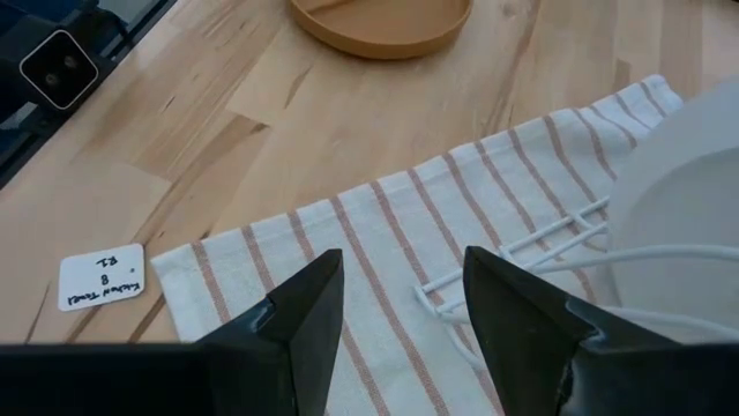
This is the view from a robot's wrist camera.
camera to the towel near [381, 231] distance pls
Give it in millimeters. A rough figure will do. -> Around 262 mm.
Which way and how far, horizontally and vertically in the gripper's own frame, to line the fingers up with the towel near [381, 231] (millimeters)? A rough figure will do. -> Left 5 mm, down 52 mm.
